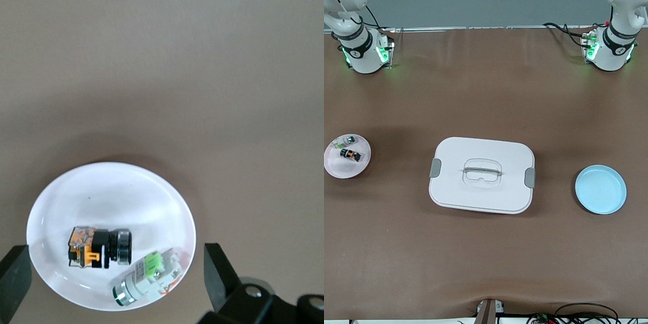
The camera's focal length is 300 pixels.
Operator: Verify: TCP axis passes within 1 inch of the switch at (95, 247).
Robot: no
Operator: Verify: TCP axis passes within 2 inches of the plate at (111, 193).
Robot: yes
Operator: how far forward must the claw go to be level with the switch at (95, 247)
Report lengths in inches.
Robot: 5.3 inches
Operator: How much further along its pointing direction must the tool tip go to reach the level of the plate at (111, 193)? Report lengths in inches.
Robot: 6.3 inches
